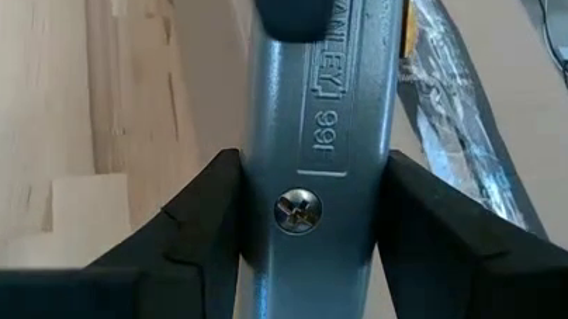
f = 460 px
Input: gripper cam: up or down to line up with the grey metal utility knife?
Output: up
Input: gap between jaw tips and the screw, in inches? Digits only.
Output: 0.7
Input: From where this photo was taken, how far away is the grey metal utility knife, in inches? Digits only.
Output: 3.5
